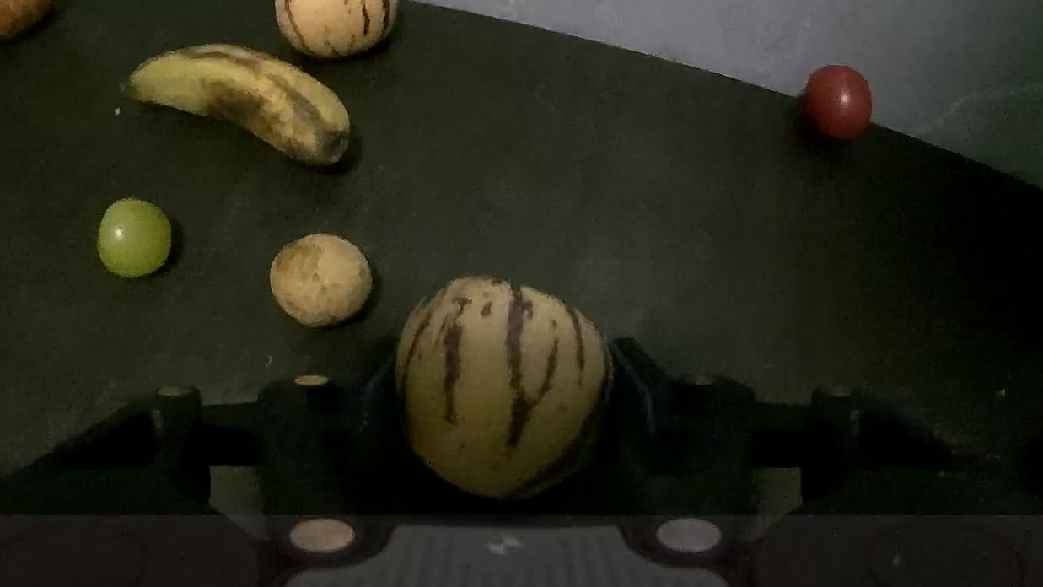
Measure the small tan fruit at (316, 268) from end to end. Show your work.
Actual size ≈ 2.6 cm
Opposite edges: (303, 237), (340, 324)
Size in pixels = √((340 − 303)² + (324 − 237)²) = 95 px
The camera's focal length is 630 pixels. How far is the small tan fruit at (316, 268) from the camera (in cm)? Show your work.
Distance = focal length × actual size ÷ size in pixels = 630 × 2.6 ÷ 95 = 17.2 cm
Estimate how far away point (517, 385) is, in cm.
12.0
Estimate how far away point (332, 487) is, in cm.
7.6
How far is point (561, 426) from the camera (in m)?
0.122
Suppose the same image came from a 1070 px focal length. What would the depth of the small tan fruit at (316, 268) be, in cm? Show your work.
Distance = focal length × actual size ÷ size in pixels = 1070 × 2.6 ÷ 95 = 29.3 cm
